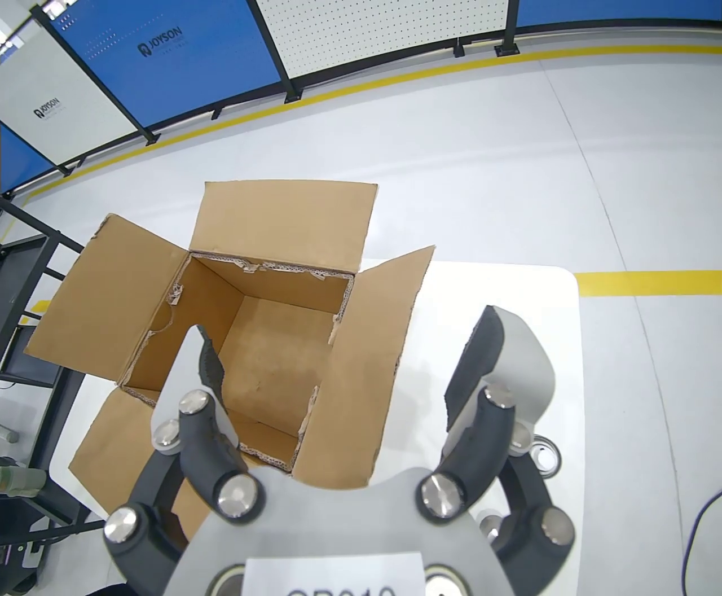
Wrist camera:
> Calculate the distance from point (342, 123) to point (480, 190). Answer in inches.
41.5 inches
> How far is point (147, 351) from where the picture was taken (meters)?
0.407 meters
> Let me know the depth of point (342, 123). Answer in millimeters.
1749 millimeters
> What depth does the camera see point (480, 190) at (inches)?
47.8 inches
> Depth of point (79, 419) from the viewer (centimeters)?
56.0 centimeters
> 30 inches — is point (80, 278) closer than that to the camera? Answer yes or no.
yes
